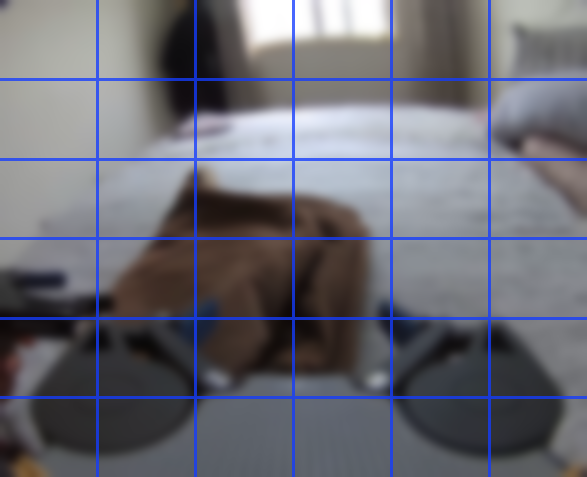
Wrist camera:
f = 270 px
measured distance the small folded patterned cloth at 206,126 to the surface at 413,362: 141.3 cm
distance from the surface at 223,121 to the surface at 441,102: 186.7 cm
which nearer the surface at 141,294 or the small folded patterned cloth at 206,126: the surface at 141,294
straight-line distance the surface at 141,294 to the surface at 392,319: 25.0 cm
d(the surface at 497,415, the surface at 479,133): 118.6 cm
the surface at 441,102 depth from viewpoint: 194.3 cm
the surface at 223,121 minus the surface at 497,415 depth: 124.7 cm
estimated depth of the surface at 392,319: 11.3 cm
